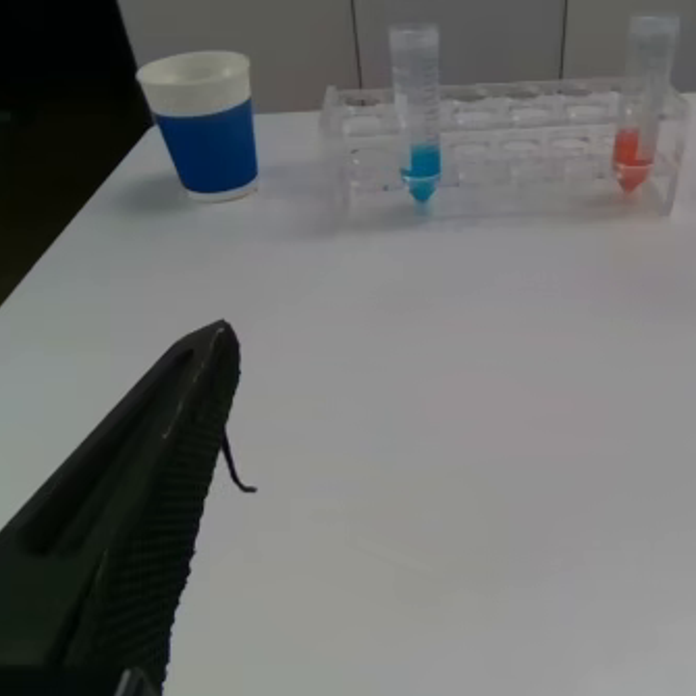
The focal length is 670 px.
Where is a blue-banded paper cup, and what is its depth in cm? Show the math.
Position in the image: (196, 84)
Edge pixels: (191, 52), (204, 199)
Size in the image = √((204 − 191)² + (199 − 52)²) = 148 px
True size ≈ 10.4 cm
Depth = focal length × true size ÷ size in the image = 670 × 10.4 ÷ 148 = 47.1 cm
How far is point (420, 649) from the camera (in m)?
0.234
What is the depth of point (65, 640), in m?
0.065
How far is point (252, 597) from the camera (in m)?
0.252
